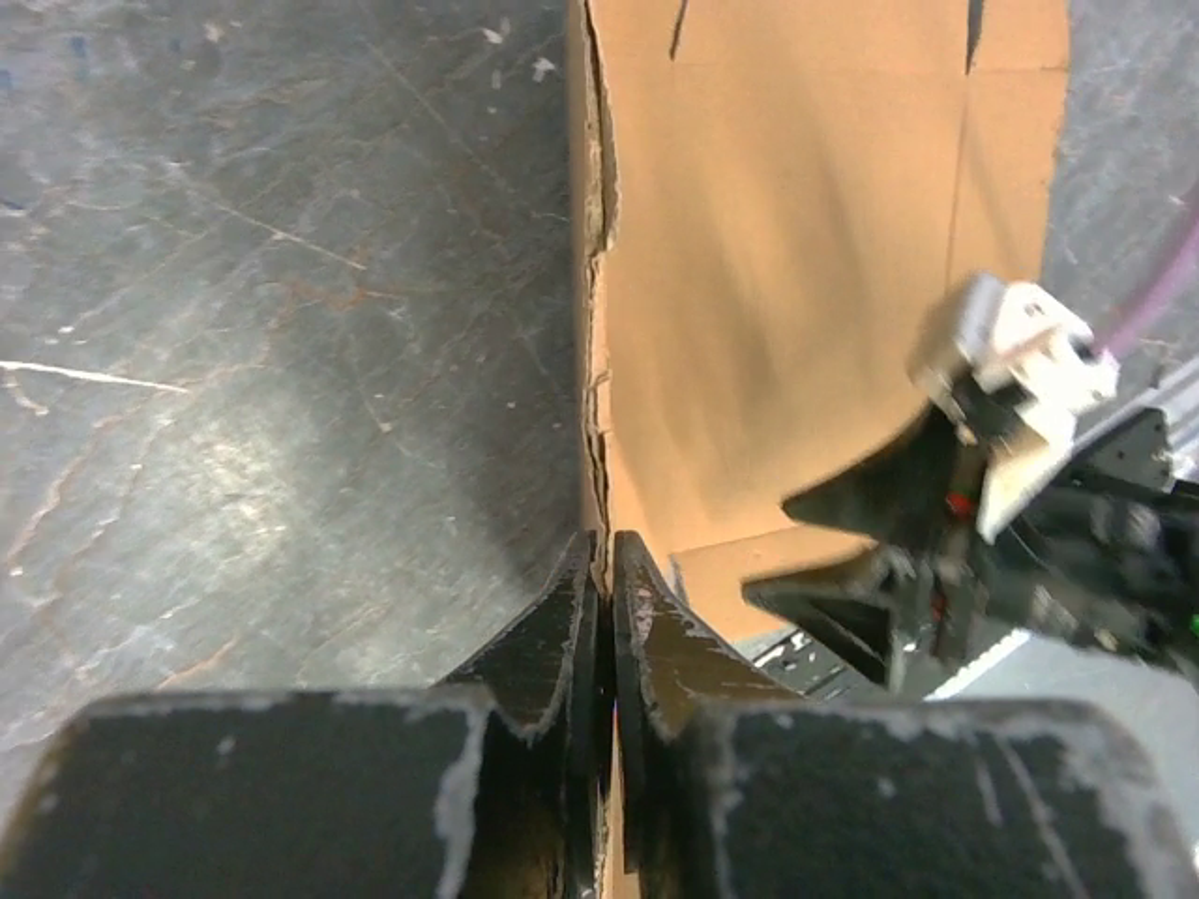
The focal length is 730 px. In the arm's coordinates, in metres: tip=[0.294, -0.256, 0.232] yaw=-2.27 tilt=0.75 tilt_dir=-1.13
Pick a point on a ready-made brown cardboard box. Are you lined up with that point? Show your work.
Ready-made brown cardboard box: at (800, 167)
Spot straight below the gripper: (438, 401)
Gap right in the picture: about 0.195 m
Gap up in the picture: about 0.114 m
Picture right, in the arm's axes = (cos(yaw), sin(yaw)) = (cos(-2.27), sin(-2.27)) = (-0.644, -0.765)
Picture up, in the arm's axes = (-sin(yaw), cos(yaw)) = (0.765, -0.644)
Move = gap right * picture right + gap up * picture up = 0.195 * (-0.644, -0.765) + 0.114 * (0.765, -0.644) = (-0.038, -0.223) m
New position = tip + move = (0.294, -0.256) + (-0.038, -0.223) = (0.256, -0.479) m
Distance to move = sqrt((-0.038)^2 + (-0.223)^2) = 0.226 m
Lined up (within 0.02 m)? 0.226 >= 0.02, so no
